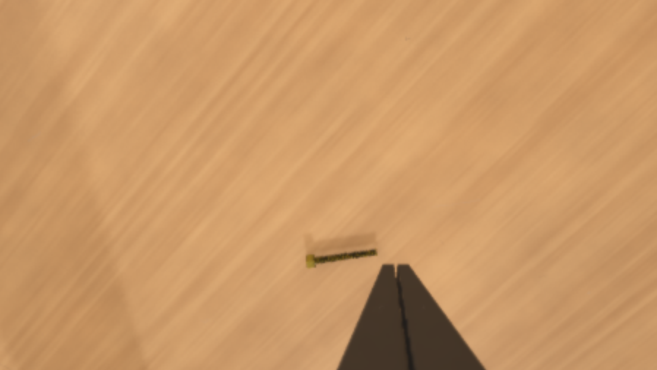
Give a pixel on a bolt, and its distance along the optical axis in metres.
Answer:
(335, 258), 0.273 metres

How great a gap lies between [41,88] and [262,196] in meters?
0.104

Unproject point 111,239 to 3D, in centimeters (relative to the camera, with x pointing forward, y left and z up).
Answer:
(27.9, 10.1, -2.5)

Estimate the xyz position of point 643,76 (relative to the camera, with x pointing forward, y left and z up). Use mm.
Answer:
(239, -135, 47)

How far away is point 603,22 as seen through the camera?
231mm

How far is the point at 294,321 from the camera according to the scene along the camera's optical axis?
292 millimetres

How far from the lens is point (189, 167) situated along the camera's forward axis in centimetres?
26.3

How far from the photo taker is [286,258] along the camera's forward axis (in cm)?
27.9

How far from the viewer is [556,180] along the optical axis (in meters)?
0.258

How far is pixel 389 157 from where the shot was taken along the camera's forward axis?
25.8 cm

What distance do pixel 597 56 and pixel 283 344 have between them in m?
0.202

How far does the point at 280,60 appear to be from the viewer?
24.3 cm

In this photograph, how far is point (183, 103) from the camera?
252 mm
